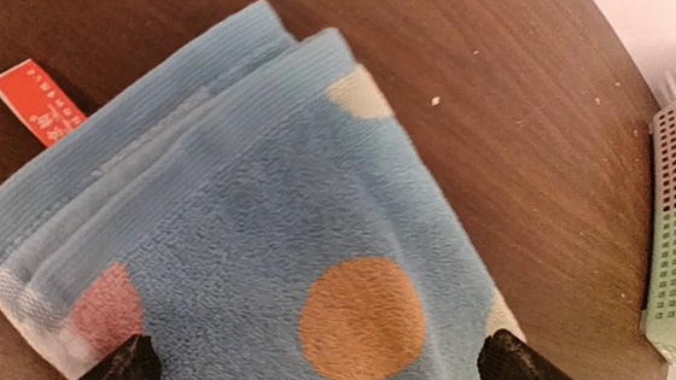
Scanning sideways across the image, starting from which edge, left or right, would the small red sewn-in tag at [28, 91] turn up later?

right

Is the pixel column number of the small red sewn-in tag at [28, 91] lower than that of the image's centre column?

yes

